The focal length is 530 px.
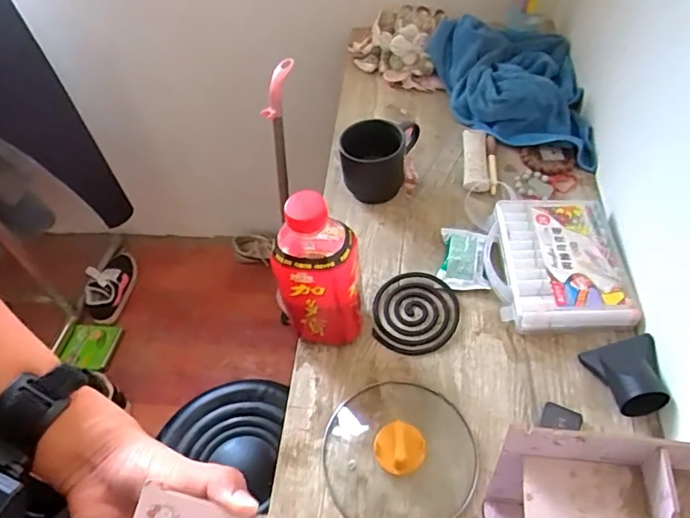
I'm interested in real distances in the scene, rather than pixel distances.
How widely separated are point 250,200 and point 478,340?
1044 mm

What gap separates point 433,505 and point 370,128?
0.492 meters

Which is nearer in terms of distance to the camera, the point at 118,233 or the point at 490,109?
the point at 490,109

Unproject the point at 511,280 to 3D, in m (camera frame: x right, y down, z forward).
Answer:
(0.202, 0.026, 0.645)

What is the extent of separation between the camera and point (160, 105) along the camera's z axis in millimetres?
1397

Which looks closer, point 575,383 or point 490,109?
point 575,383

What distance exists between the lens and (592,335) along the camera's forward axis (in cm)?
61.2

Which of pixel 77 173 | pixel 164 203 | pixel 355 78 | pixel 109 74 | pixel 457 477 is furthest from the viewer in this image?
pixel 164 203

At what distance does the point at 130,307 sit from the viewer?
5.472 feet

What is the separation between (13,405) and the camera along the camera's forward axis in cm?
32.3

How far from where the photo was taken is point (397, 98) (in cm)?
93.0

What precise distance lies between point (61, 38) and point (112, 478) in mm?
1271

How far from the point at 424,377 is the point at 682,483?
292 millimetres

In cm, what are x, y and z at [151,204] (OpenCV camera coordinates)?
(-60.7, -17.1, 166.5)

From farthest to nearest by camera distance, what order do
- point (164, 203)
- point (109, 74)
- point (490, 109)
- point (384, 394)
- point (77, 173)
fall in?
1. point (164, 203)
2. point (109, 74)
3. point (77, 173)
4. point (490, 109)
5. point (384, 394)

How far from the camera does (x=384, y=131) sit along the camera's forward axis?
0.754m

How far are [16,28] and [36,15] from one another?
0.310m

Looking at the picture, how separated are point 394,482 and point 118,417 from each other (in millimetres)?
313

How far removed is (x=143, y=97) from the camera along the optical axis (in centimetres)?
142.4

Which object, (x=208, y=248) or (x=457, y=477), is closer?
(x=457, y=477)

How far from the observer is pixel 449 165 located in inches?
32.12

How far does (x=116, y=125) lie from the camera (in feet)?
4.799

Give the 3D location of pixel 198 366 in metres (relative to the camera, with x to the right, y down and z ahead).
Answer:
(-0.411, 0.301, 1.483)
